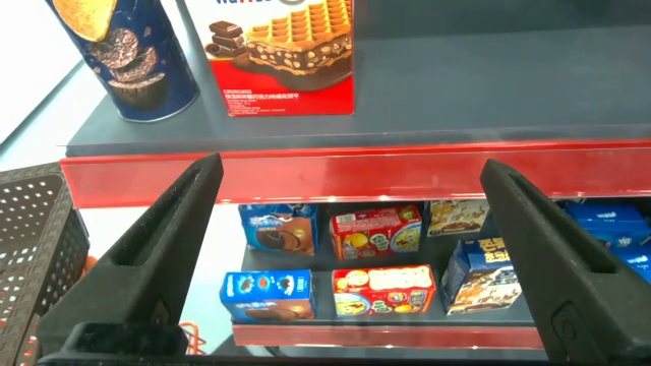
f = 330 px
Between the point at column 521, row 197 and the point at column 144, row 200, what's the distance, in centimeters?
Answer:
around 21.7 centimeters
Does the point at column 625, row 292 or the point at column 521, row 197 sit farther from the camera?
Answer:
the point at column 521, row 197
Who is nearer to the camera, the point at column 144, row 200 or the point at column 573, row 275?
Answer:
the point at column 573, row 275
